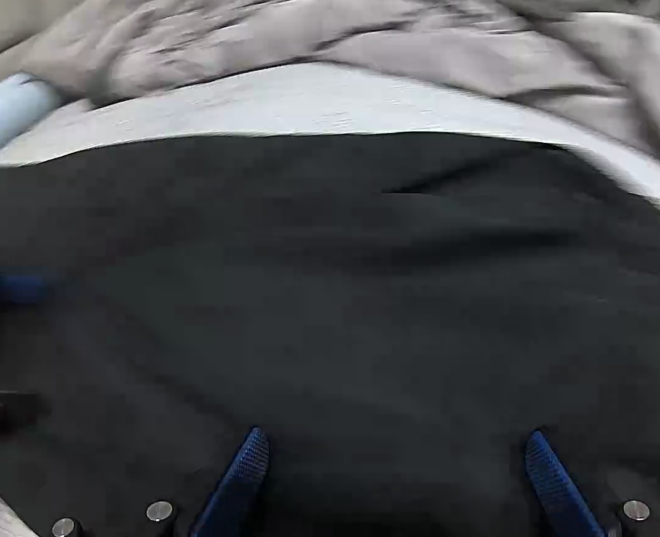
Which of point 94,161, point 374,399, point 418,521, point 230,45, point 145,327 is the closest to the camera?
point 418,521

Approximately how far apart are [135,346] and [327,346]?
8.7cm

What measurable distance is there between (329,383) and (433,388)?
1.45 inches

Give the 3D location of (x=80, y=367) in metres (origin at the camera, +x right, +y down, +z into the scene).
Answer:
(-0.118, 0.038, 0.144)

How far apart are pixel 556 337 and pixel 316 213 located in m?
0.131

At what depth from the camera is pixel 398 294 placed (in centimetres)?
15.5

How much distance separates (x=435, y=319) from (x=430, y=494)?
0.226ft

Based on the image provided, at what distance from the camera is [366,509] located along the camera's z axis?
9.6cm

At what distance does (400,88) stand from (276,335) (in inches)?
16.90

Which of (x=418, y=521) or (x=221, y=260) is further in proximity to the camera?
(x=221, y=260)

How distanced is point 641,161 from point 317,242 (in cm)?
42.0

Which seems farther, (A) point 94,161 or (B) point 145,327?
(A) point 94,161

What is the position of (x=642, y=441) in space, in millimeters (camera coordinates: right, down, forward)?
(115, 61, 94)

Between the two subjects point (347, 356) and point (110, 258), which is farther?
point (110, 258)

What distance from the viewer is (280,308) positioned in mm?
156

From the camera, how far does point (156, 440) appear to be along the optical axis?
0.386 ft

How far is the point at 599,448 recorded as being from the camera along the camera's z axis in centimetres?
9.7

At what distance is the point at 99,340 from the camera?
0.154 m

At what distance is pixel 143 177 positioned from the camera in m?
0.262

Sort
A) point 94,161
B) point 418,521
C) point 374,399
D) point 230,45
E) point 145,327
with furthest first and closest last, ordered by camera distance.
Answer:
point 230,45 > point 94,161 > point 145,327 > point 374,399 > point 418,521

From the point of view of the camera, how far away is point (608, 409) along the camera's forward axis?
0.106m

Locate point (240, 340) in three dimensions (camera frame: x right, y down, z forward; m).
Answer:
(-0.036, 0.027, 0.147)

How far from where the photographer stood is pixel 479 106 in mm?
418
